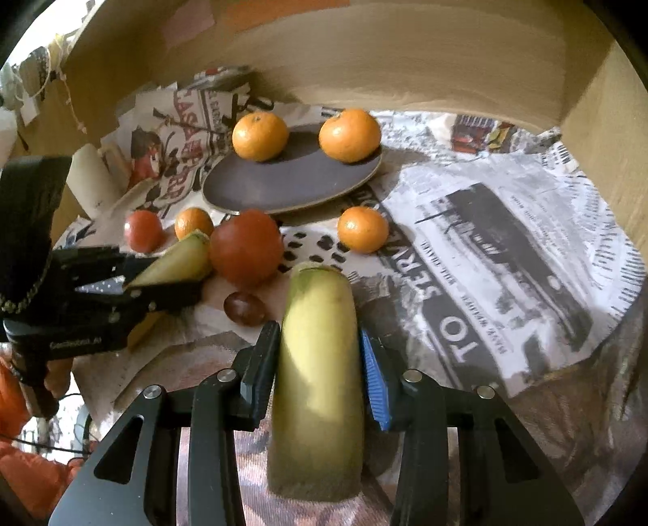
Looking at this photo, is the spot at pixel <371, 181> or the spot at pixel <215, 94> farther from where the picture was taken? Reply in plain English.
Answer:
Of the spot at pixel <371, 181> and the spot at pixel <215, 94>, the camera is farther from the spot at pixel <215, 94>.
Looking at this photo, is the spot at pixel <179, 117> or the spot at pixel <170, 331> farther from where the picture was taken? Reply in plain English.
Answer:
Of the spot at pixel <179, 117> and the spot at pixel <170, 331>, the camera is farther from the spot at pixel <179, 117>.
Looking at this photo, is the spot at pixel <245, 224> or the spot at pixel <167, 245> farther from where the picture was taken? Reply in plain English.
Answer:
Of the spot at pixel <245, 224> and the spot at pixel <167, 245>, the camera is farther from the spot at pixel <167, 245>.
